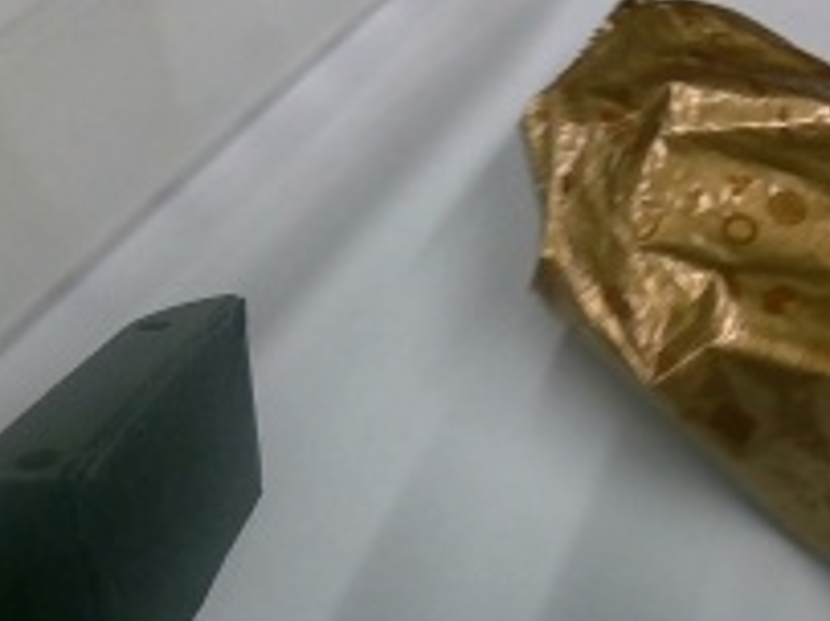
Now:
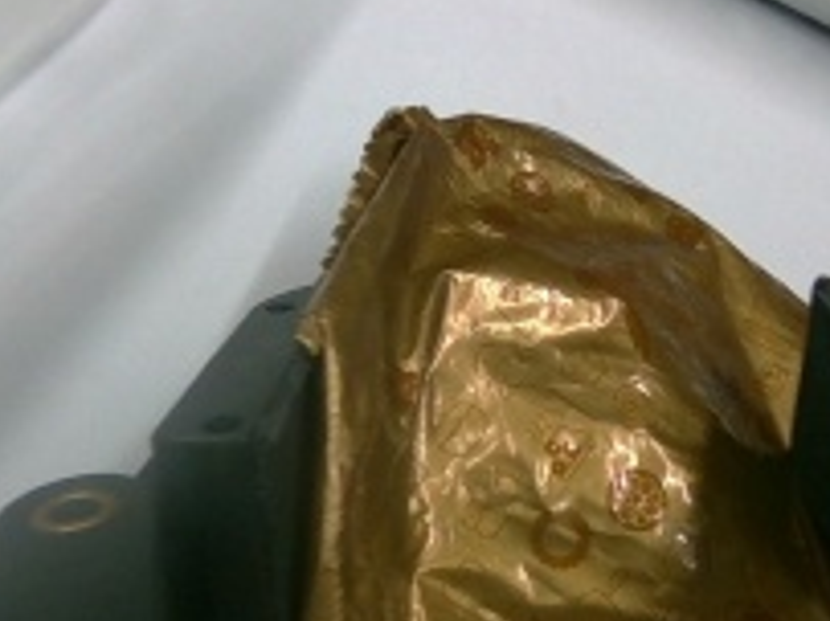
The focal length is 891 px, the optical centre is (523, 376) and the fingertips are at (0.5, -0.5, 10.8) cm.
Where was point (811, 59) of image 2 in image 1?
out of view
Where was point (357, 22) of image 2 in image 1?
out of view
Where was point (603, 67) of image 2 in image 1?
[769, 1]
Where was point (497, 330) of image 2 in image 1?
[697, 114]
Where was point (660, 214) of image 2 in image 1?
[812, 63]
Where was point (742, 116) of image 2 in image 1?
out of view
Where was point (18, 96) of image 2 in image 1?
[388, 8]
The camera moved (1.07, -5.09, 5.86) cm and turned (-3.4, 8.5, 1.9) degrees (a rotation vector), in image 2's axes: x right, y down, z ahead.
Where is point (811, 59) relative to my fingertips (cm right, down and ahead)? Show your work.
Same point in image 1: out of view, so can't triangulate
Depth ~ 18.0 cm
Right of the camera = (x - centre x) * depth / focal length = (811 - 523) * 18.0 / 891 = 5.8 cm
Down from the camera = (y - centre y) * depth / focal length = (59 - 376) * 18.0 / 891 = -6.4 cm
Offset = (right, down, depth) - fingertips = (5.8, -6.4, 18.0) - (0.5, -0.5, 10.8) = (5.3, -5.9, 7.2) cm
Is that point where the fingertips would close? no
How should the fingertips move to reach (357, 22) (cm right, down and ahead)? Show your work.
Same point in image 1: out of view, so can't triangulate
Depth ~ 14.9 cm
Right of the camera = (x - centre x) * depth / focal length = (357 - 523) * 14.9 / 891 = -2.8 cm
Down from the camera = (y - centre y) * depth / focal length = (22 - 376) * 14.9 / 891 = -5.9 cm
Offset = (right, down, depth) - fingertips = (-2.8, -5.9, 14.9) - (0.5, -0.5, 10.8) = (-3.3, -5.4, 4.1) cm
Is that point where the fingertips would close? no
